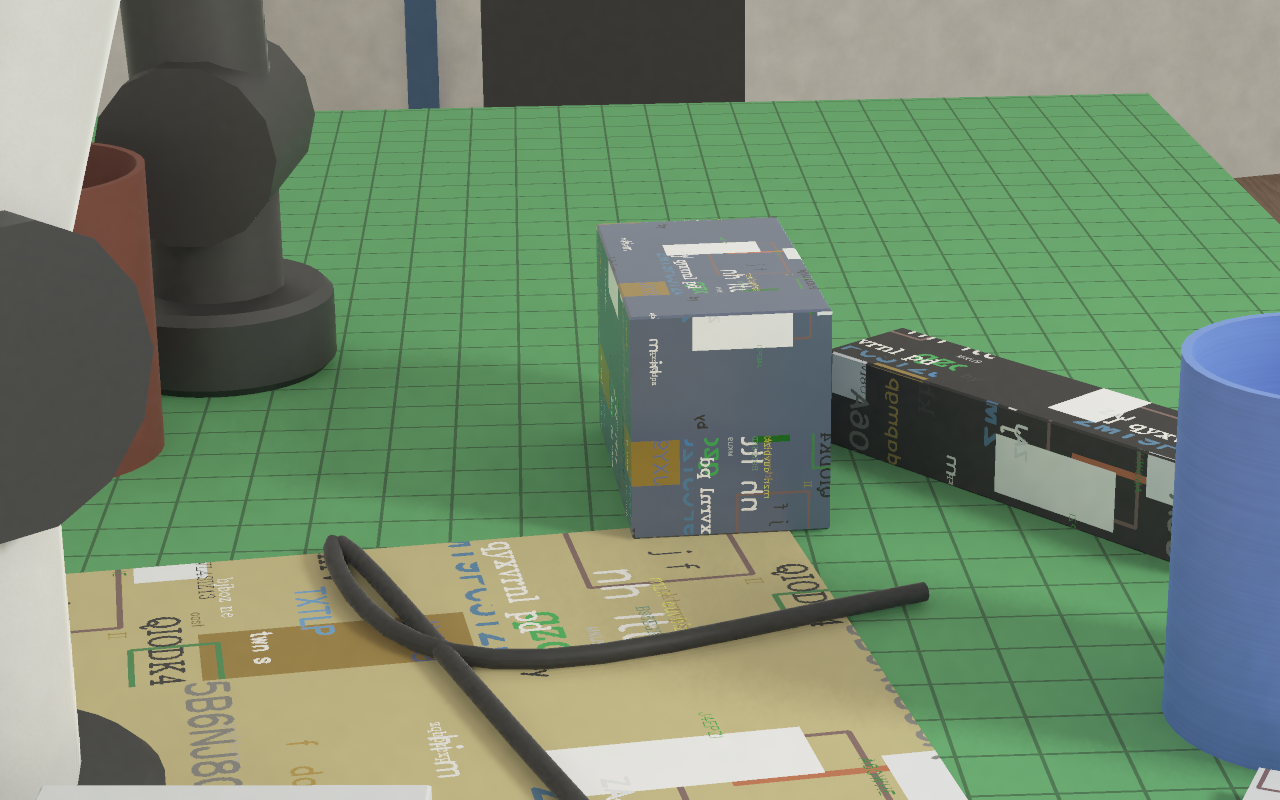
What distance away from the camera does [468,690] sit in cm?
84.8

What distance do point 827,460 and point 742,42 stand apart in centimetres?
176.1

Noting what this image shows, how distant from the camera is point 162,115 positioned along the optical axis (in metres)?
1.098

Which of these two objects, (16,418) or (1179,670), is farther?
(1179,670)

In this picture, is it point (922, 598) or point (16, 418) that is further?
point (922, 598)

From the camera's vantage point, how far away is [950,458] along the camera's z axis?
1021 millimetres

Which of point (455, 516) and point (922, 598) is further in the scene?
point (455, 516)

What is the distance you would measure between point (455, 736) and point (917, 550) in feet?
0.692

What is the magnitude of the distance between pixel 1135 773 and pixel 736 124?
82.3 centimetres

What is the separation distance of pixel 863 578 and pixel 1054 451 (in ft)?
0.299

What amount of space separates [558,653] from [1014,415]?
0.214m

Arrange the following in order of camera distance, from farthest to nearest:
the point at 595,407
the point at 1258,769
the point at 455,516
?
the point at 595,407, the point at 455,516, the point at 1258,769

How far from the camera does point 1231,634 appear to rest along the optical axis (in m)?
0.796

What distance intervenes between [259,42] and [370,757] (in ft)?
1.317

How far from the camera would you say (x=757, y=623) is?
89.2 cm

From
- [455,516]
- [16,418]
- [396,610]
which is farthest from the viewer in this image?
[455,516]

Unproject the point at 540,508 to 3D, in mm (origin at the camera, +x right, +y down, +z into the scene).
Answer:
(-36, 40, 1008)

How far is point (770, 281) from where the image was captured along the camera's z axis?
3.240ft

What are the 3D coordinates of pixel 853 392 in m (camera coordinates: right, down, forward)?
(0.081, -0.003, 1.053)

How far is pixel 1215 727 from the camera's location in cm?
80.9

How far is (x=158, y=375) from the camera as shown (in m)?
1.065

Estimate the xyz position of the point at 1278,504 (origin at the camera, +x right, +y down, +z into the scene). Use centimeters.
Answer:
(17.9, 2.9, 77.5)

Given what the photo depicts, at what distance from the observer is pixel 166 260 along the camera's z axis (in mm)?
1134
